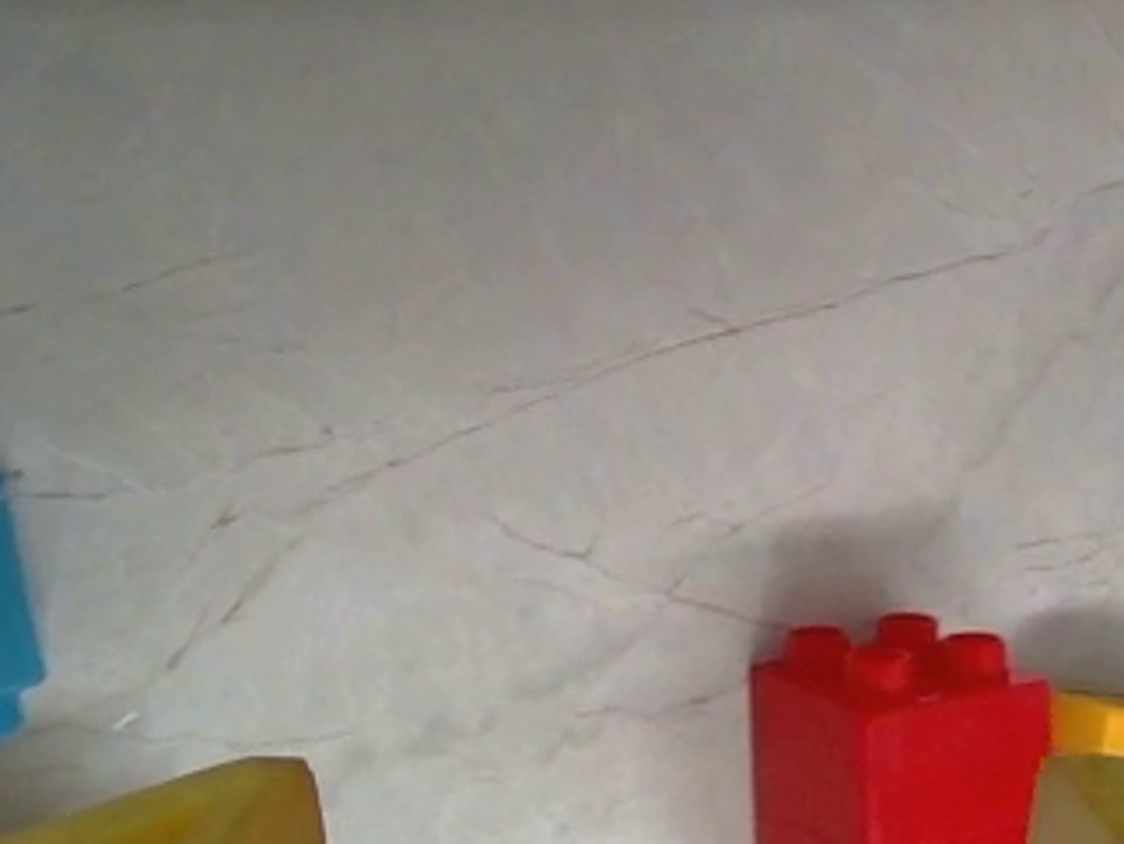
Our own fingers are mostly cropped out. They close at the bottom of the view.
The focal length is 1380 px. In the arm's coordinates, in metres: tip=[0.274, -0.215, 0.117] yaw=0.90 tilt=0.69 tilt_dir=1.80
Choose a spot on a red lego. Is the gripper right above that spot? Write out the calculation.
Red lego: pixel (887, 800)
Spot straight below the gripper: (330, 627)
Error right in the picture: about 0.065 m
Error up in the picture: about -0.022 m
Picture right, in the arm's axes = (cos(yaw), sin(yaw)) = (cos(0.90), sin(0.90)) = (0.622, 0.783)
Picture up, in the arm's axes = (-sin(yaw), cos(yaw)) = (-0.783, 0.622)
Move = error right * picture right + error up * picture up = 0.065 * (0.622, 0.783) + (-0.022) * (-0.783, 0.622) = (0.058, 0.037) m
New position = tip + move = (0.274, -0.215) + (0.058, 0.037) = (0.332, -0.178) m
Length of the move = sqrt(0.058^2 + 0.037^2) = 0.069 m
Lined up (within 0.02 m)? 0.069 >= 0.02, so no
